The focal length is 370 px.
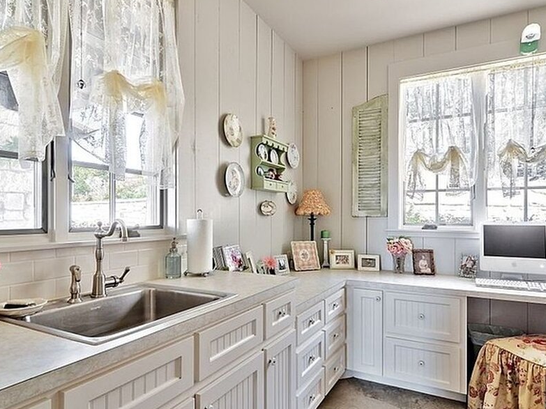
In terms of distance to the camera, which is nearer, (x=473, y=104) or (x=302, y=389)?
(x=302, y=389)

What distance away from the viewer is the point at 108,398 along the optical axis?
2.97 ft

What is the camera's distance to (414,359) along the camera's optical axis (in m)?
2.59

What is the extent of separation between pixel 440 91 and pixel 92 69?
8.69 feet

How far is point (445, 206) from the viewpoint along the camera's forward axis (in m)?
3.05

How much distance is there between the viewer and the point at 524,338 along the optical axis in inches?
94.4

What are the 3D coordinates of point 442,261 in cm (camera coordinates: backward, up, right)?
(-300, -46, 137)

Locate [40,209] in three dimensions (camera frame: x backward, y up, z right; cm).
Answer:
(-140, -2, -90)

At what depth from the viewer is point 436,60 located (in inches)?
119

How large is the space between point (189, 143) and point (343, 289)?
1.55 m

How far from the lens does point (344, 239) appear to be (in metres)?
3.40

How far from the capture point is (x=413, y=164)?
10.3 feet

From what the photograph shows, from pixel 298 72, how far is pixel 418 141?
1.28 m

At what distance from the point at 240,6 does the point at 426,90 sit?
1657 mm

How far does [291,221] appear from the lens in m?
3.38

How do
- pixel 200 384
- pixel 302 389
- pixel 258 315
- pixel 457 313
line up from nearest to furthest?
1. pixel 200 384
2. pixel 258 315
3. pixel 302 389
4. pixel 457 313

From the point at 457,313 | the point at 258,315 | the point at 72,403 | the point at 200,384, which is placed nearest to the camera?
the point at 72,403

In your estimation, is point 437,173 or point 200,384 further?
point 437,173

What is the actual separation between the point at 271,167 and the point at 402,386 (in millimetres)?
1885

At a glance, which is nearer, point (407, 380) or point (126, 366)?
point (126, 366)

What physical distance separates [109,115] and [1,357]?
1.03m

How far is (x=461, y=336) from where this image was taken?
2452 millimetres

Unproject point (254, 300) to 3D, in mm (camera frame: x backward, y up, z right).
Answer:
(-1527, -401, -79)
